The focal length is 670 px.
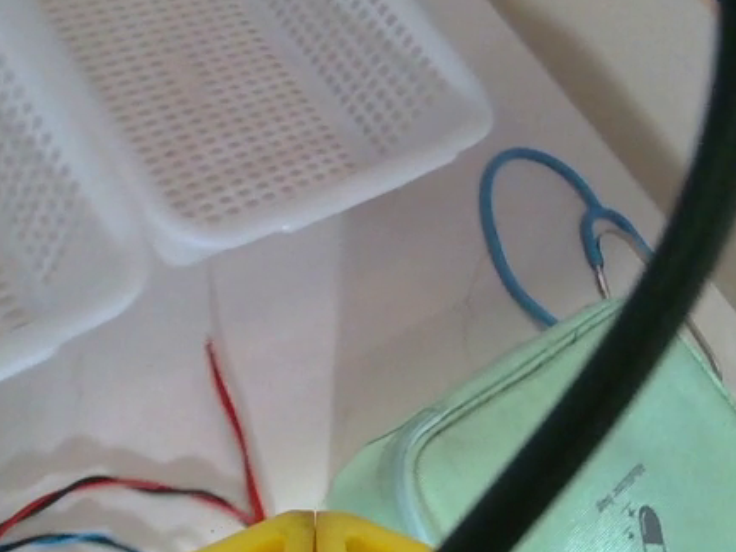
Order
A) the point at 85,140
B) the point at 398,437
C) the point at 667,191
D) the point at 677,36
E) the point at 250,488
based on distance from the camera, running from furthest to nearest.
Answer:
1. the point at 667,191
2. the point at 677,36
3. the point at 250,488
4. the point at 398,437
5. the point at 85,140

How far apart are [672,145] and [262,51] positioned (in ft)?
1.441

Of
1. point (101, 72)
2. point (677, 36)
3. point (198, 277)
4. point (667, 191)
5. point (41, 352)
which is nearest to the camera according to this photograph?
point (41, 352)

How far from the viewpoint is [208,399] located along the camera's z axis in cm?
39.1

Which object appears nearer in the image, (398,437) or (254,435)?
(398,437)

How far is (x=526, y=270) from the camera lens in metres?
0.559

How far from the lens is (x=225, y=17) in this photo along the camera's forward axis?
53.9 cm

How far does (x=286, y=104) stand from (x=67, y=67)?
21.3 cm

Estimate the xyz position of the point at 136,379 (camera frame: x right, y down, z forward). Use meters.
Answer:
(-0.135, 0.061, 0.378)

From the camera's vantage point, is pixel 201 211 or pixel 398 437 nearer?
pixel 398 437

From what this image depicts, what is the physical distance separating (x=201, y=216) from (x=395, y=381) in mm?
171

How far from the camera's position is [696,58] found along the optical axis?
67.9cm

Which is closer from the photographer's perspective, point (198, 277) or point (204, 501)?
point (204, 501)

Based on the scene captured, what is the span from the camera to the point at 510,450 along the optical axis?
358 mm

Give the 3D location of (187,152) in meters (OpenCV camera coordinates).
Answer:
(-0.127, -0.087, 0.462)

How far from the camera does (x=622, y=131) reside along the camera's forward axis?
75.4 cm

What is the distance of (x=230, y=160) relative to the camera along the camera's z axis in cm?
47.4

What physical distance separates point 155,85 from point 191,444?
0.262 m

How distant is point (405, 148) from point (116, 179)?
0.819ft

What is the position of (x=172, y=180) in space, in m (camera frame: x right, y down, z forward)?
(-0.133, -0.064, 0.445)

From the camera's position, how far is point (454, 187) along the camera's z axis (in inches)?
22.42

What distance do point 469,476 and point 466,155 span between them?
0.330 metres

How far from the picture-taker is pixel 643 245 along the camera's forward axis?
0.632m
